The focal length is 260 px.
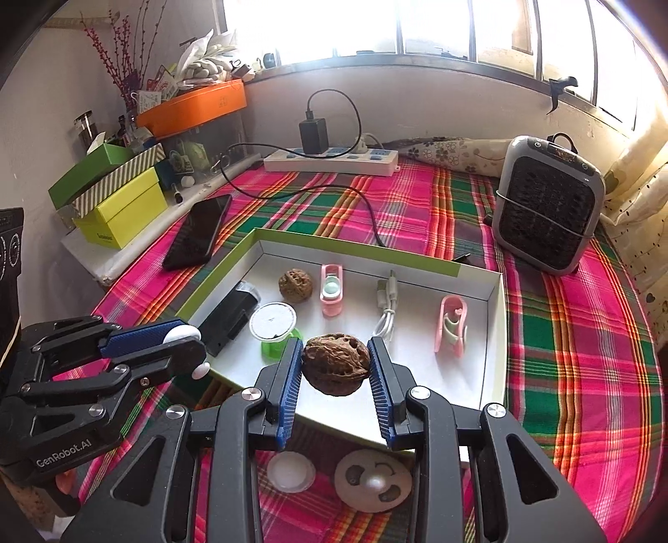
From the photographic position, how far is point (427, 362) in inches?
6.75

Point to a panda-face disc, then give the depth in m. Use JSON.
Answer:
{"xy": [373, 480], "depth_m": 0.103}

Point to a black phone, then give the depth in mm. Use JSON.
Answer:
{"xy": [200, 234], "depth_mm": 315}

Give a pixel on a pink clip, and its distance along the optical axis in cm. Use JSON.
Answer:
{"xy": [331, 289], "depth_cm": 20.2}

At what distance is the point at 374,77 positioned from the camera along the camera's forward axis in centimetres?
38.3

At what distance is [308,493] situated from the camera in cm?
11.7

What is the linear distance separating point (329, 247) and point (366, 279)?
0.045 m

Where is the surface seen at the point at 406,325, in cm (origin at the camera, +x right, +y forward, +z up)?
(5.9, 19.5, -3.6)

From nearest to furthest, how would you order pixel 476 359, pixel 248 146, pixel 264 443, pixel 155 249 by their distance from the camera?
pixel 264 443 < pixel 476 359 < pixel 155 249 < pixel 248 146

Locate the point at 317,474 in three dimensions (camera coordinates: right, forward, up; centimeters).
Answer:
(-0.9, 12.6, -12.0)

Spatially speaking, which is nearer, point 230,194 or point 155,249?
point 155,249

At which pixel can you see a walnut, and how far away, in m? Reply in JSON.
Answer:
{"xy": [295, 285], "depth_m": 0.210}

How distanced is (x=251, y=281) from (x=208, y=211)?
0.599 feet

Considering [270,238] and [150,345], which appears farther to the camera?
[270,238]

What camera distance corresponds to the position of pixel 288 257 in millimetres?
265

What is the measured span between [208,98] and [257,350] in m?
0.495

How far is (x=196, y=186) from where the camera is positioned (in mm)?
493

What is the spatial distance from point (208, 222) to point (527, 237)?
1.315ft

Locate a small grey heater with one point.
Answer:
(549, 204)

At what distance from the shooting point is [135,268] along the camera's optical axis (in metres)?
0.302

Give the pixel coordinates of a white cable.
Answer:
(386,309)

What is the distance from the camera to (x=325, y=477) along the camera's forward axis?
12.5 cm

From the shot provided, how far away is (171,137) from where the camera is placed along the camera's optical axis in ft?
1.414
